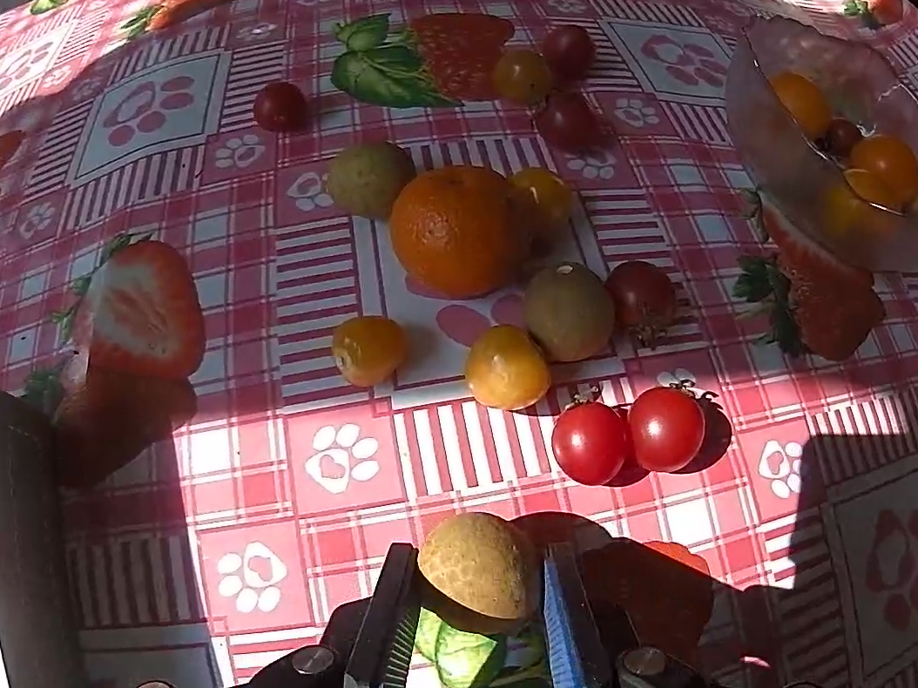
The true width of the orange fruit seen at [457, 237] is 3.3 cm.
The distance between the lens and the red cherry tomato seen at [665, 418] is 13.1 cm.
